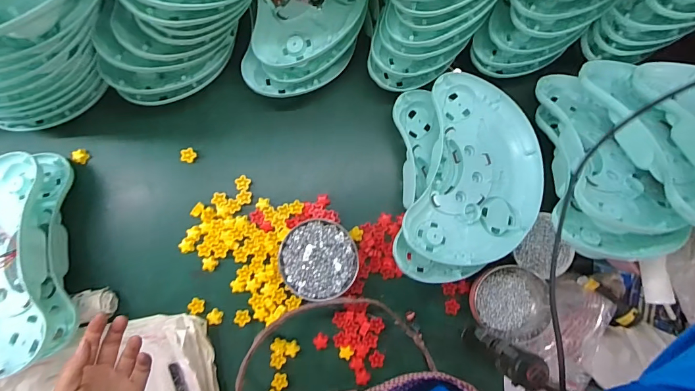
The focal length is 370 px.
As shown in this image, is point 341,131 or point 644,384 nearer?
point 644,384

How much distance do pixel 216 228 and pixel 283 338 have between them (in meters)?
0.23

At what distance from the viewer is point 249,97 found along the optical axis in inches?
28.12

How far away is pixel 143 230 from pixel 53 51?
0.31 metres

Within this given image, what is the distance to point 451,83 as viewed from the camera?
2.203ft

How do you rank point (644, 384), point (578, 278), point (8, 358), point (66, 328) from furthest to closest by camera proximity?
point (578, 278), point (66, 328), point (8, 358), point (644, 384)

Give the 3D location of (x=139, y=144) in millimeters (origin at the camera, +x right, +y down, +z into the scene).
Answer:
(-382, -94, 688)

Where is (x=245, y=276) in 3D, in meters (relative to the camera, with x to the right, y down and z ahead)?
(-0.181, 0.143, 0.663)

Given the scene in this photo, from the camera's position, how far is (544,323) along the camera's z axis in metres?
0.61

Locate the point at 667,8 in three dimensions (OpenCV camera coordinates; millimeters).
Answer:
(475, -278, 557)

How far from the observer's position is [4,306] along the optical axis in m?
0.56

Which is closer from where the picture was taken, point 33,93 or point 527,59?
point 33,93

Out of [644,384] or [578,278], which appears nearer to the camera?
[644,384]

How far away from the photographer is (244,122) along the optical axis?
0.71m

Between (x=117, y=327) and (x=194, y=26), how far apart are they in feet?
1.32

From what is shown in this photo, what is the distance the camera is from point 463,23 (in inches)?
22.32

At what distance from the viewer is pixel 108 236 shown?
66.5 cm

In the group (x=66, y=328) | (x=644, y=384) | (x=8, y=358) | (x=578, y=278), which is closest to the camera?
(x=644, y=384)

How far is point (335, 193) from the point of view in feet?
2.28

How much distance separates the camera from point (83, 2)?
1.516 feet

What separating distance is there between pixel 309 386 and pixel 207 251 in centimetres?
29.6

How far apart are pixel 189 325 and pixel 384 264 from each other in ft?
1.13

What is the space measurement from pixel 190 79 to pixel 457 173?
48.9 centimetres
